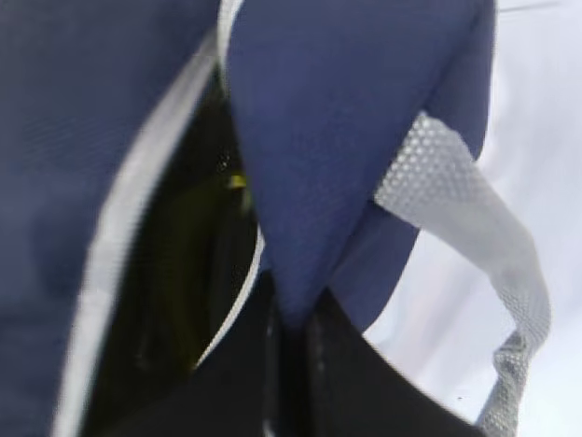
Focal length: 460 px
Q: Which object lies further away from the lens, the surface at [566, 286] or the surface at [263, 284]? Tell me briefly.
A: The surface at [566, 286].
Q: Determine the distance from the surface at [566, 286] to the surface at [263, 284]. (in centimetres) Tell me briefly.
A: About 26.9 cm apart.
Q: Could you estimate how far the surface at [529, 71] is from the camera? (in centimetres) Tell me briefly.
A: 30.6 cm, roughly.
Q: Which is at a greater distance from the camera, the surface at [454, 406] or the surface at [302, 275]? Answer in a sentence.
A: The surface at [454, 406] is farther.
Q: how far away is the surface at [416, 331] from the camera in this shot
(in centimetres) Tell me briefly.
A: Somewhere near 31.6 cm.
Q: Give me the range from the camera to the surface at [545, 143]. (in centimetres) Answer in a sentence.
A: It's 30.4 cm away.
